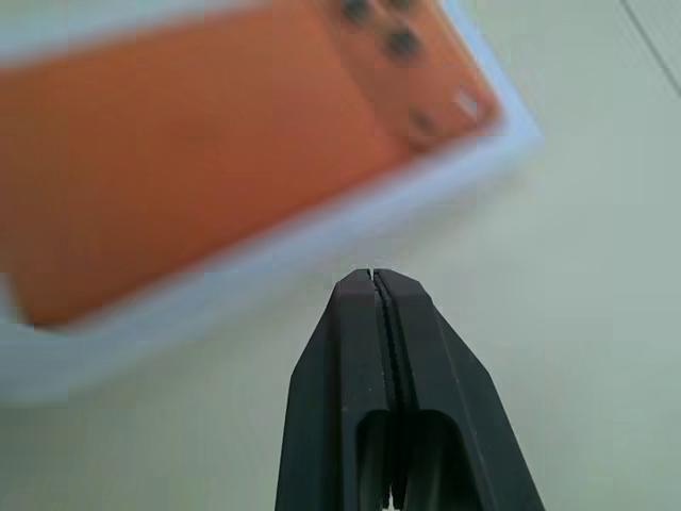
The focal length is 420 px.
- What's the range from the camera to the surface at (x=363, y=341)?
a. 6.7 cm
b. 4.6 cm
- a
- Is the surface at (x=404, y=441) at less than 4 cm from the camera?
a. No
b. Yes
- a
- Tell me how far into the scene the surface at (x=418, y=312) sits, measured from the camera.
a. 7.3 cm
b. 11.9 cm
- a
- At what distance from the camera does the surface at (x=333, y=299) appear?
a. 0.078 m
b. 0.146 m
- a
